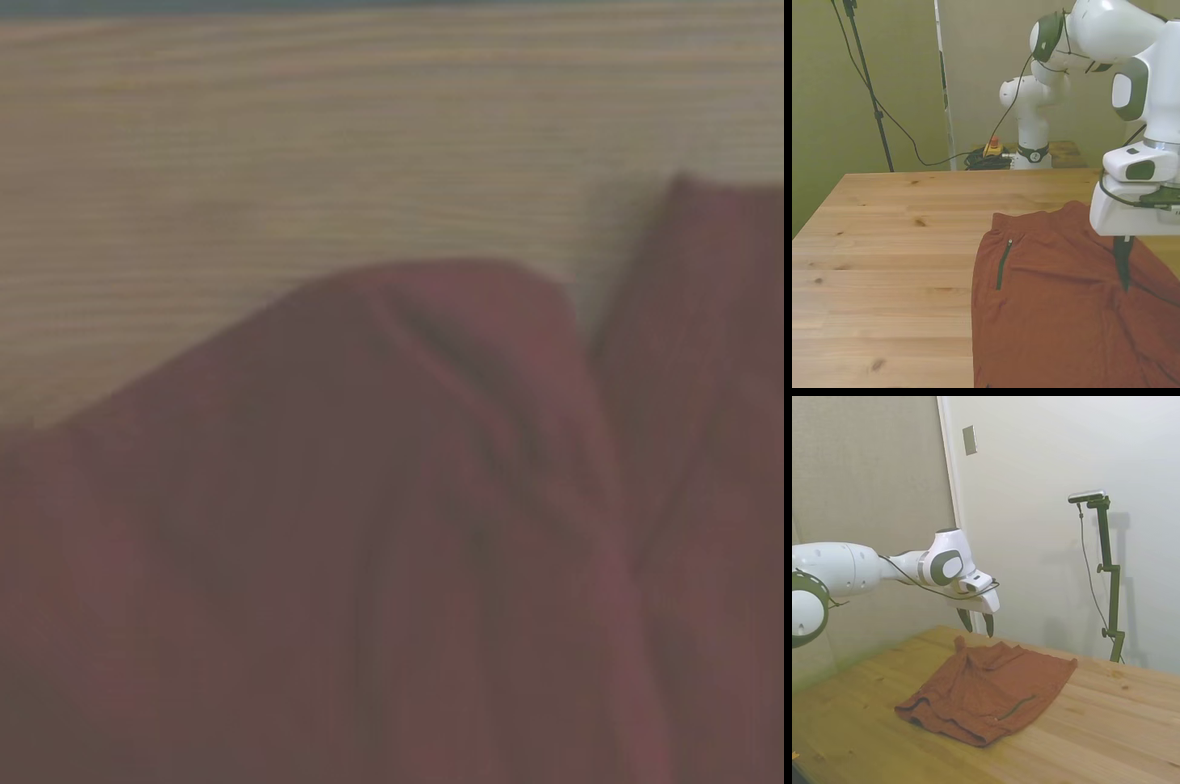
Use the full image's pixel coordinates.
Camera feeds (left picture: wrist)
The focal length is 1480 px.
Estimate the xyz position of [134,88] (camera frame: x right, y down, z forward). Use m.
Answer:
(-0.053, -0.063, 0.303)

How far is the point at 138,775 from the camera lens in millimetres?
265

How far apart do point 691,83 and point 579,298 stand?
0.053 meters

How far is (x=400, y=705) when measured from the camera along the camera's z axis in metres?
0.271

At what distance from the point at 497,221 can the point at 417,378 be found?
3.7 centimetres

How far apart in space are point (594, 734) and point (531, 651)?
0.018 metres

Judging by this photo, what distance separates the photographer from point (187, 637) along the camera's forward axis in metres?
0.273

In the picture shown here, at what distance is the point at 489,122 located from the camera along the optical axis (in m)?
0.305

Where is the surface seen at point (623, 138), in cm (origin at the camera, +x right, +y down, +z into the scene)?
(4.6, -5.1, 30.6)

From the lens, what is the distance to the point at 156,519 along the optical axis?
0.912 feet

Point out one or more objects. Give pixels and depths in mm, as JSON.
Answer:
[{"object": "shorts", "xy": [460, 667], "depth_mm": 274}, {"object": "table", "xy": [100, 231], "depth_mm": 294}]

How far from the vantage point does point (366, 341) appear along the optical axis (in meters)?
0.289

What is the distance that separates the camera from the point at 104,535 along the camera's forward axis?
0.904ft

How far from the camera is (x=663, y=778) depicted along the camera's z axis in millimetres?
270

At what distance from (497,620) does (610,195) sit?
0.089 m
